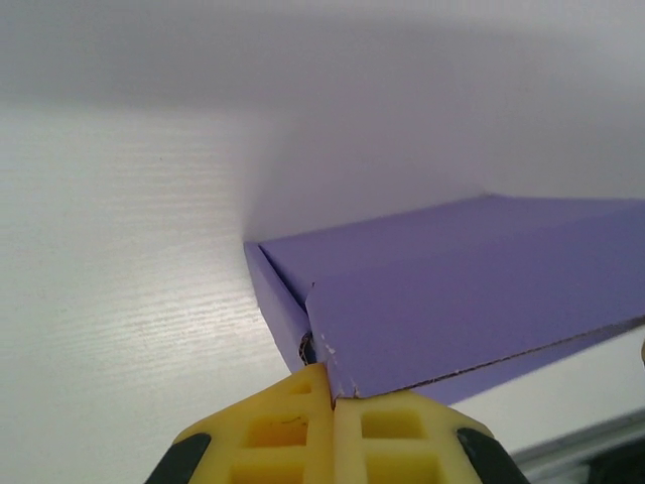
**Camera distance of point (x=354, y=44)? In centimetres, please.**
19.2 cm

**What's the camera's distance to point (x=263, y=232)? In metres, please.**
0.204 m

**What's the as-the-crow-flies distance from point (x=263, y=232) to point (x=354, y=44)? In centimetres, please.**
10.3 cm

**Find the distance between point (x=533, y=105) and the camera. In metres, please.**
0.240 m

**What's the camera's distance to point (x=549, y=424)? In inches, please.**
13.7 in

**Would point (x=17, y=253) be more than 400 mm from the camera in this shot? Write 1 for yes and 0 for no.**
0

